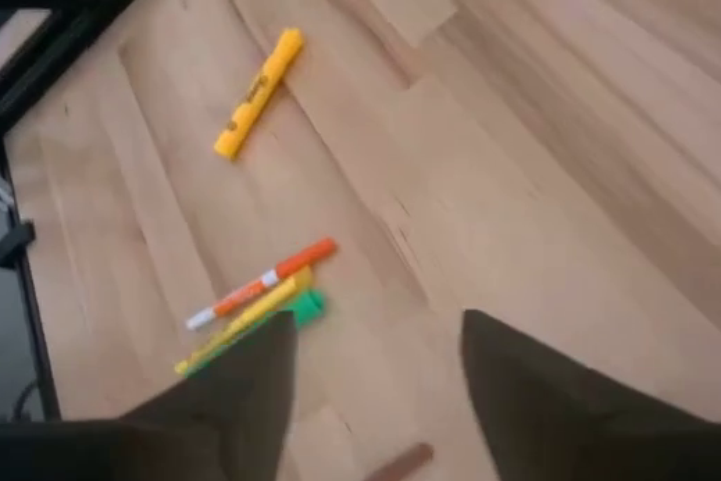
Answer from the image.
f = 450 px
- Which side, right or left, should the arm veer to avoid clipping the yellow marker at (234, 134)?
- Right.
- After giving the photo a quarter turn to the left, is the gripper below or above the yellow marker at (234, 134)?
- Above.
- Plotting raw top-origin pixel (x, y) centers on a standard y-up chart, which point sits nearer the chart's top, the brown marker at (385, 478) or the yellow marker at (234, 134)?
- The brown marker.
